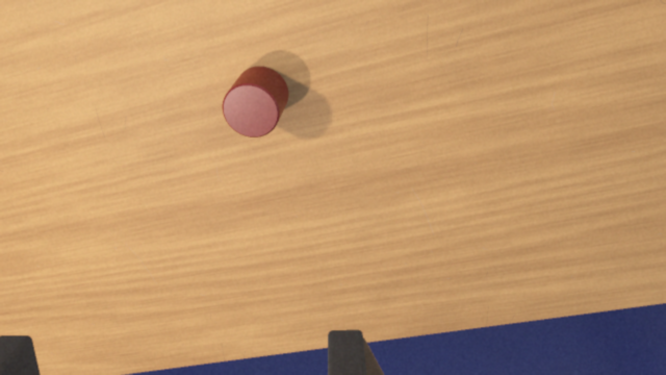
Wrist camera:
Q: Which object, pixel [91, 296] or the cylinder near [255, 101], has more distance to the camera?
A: pixel [91, 296]
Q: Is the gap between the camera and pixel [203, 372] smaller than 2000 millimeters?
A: yes
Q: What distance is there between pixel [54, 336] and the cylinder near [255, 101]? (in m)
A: 0.413 meters
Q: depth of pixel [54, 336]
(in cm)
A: 63.3 centimeters
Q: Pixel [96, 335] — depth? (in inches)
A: 24.6 inches
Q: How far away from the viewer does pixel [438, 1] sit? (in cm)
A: 40.2 centimeters
